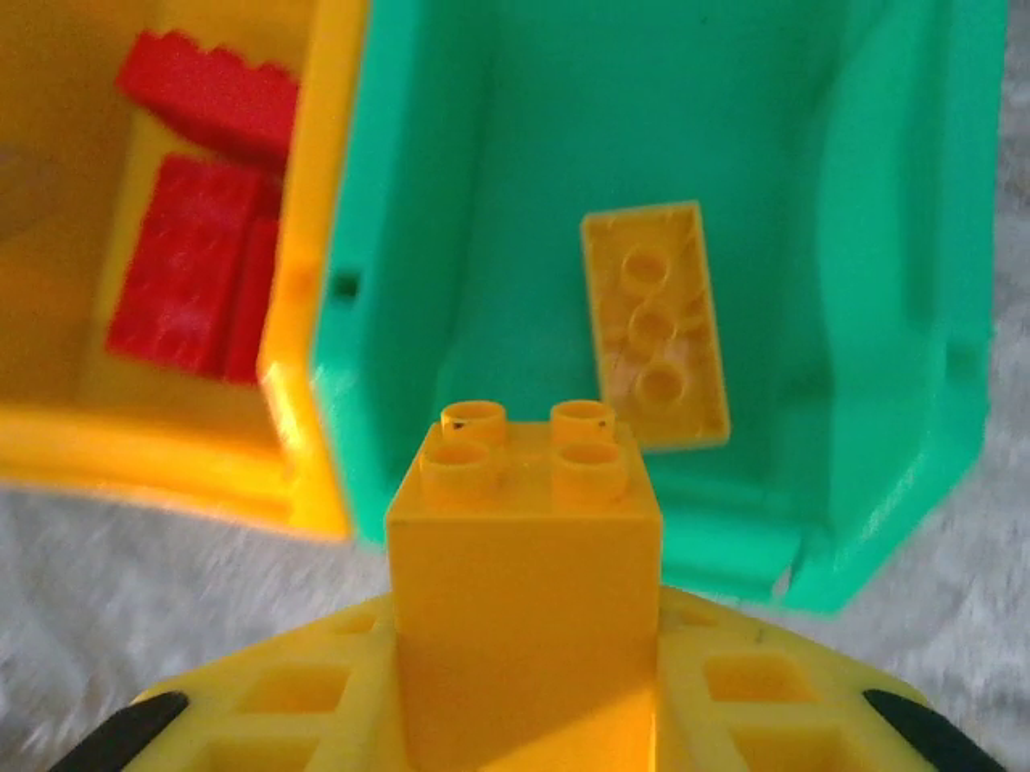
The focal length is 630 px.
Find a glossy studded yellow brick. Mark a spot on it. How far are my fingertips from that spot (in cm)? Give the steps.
Where the fingertips would meet: at (524, 624), depth ~ 9.3 cm
Glossy studded yellow brick: at (652, 309), depth ~ 16.9 cm
Ahead = object depth - fingertip depth = 16.9 - 9.3 = 7.6 cm
Right of the fingertips ~ 3.5 cm
Down from the fingertips ~ -5.6 cm
Total distance = sqrt(ahead**2 + right**2 + down**2) = sqrt(7.6**2 + 3.5**2 + (-5.6)**2) = 10.1 cm
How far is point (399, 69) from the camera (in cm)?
12.3
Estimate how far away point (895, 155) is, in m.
0.130
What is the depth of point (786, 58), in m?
0.192
